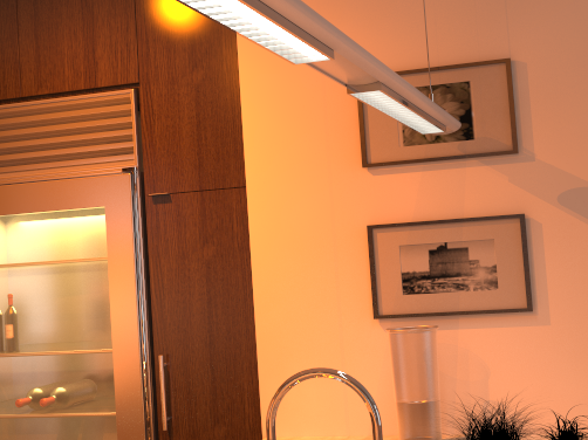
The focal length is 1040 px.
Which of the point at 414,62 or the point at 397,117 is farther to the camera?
the point at 414,62

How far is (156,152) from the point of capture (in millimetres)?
3619

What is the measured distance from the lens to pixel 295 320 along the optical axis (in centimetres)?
342

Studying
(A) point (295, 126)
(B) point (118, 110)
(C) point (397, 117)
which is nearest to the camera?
(C) point (397, 117)

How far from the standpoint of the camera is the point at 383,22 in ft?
11.0

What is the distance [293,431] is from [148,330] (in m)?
0.62

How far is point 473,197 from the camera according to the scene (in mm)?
3258

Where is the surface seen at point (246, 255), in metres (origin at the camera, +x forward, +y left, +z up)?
(3.52, 0.16, -0.12)

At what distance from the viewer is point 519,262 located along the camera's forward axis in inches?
126

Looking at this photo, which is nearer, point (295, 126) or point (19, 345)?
point (295, 126)

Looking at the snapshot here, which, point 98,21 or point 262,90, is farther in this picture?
point 98,21

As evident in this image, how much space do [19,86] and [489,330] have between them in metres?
1.89

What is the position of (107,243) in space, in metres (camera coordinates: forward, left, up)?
(3.64, 0.66, -0.08)

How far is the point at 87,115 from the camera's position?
370cm

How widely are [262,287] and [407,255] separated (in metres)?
0.50

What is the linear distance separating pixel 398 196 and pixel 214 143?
26.6 inches

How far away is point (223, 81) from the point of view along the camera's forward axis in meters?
3.55

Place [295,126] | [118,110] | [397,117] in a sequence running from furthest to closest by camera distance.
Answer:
1. [118,110]
2. [295,126]
3. [397,117]

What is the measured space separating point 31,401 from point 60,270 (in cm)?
48

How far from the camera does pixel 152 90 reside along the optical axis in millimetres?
3627

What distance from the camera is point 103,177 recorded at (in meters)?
3.65

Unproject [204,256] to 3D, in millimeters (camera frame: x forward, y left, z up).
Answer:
(3559, 307, -126)

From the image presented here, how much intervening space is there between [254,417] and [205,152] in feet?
2.99
